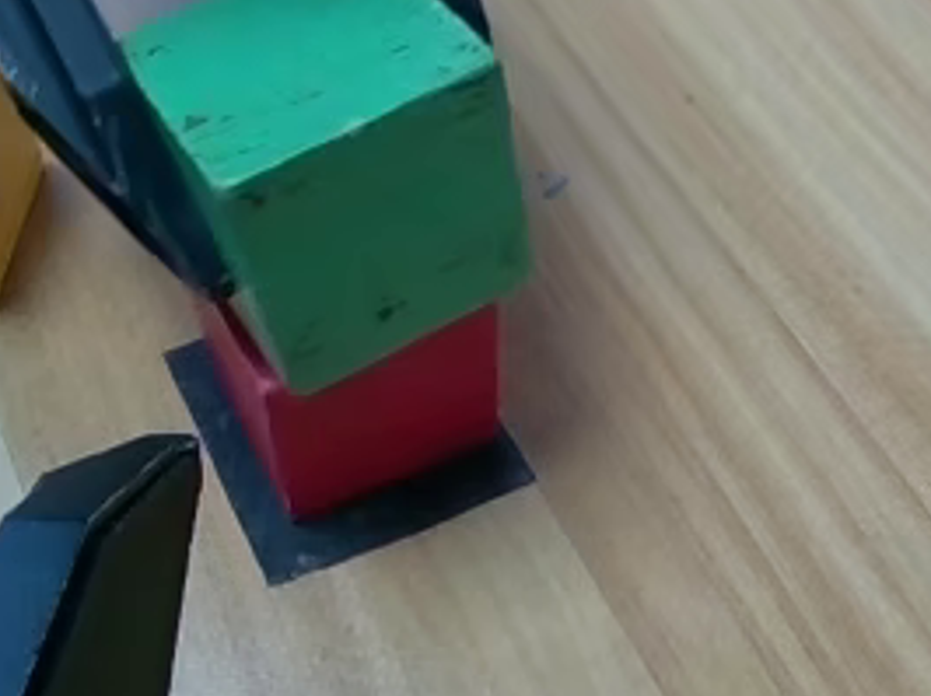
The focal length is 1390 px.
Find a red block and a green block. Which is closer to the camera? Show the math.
Red block: at (334, 442), depth: about 22.3 cm
Green block: at (334, 110), depth: about 17.2 cm
Compare the depths: 17.2 < 22.3
Closer: green block
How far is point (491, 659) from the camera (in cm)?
22.3
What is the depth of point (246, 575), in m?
0.23
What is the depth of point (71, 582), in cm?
9.5
